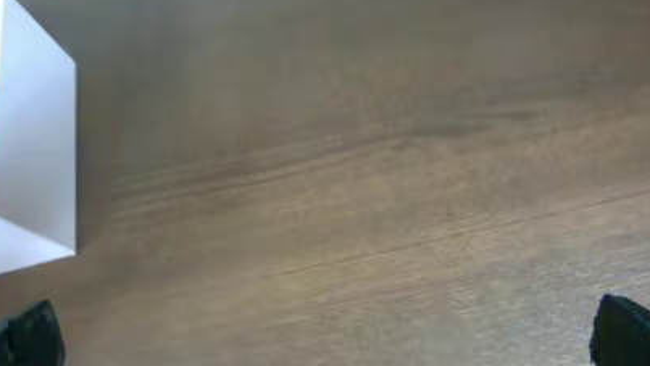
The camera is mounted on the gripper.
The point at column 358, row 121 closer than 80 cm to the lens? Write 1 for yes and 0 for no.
1

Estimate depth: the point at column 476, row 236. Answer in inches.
about 14.1 in

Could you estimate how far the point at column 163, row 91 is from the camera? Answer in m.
about 0.445 m

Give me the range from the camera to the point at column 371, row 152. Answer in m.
about 0.393 m

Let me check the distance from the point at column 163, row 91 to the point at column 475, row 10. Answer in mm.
about 273 mm

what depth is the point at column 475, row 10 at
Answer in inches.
about 16.9 in

